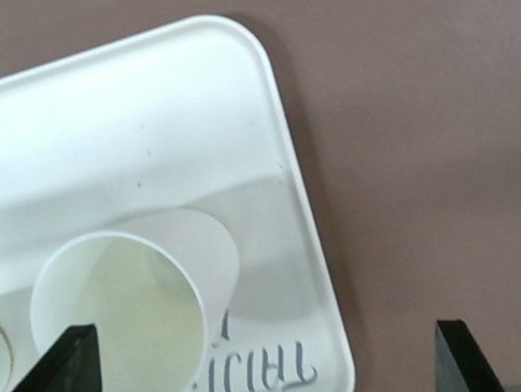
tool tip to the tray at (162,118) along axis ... 0.143 m
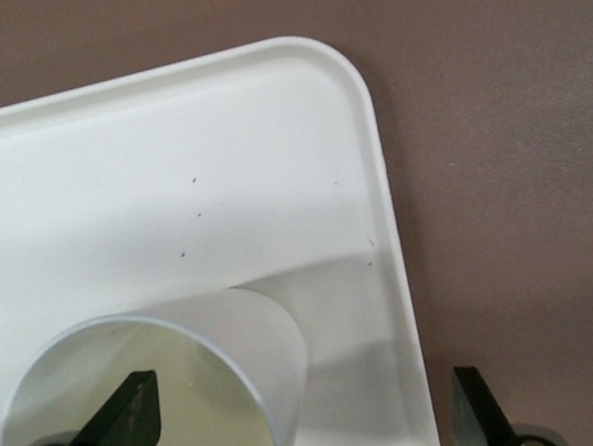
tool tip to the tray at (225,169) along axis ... 0.048 m
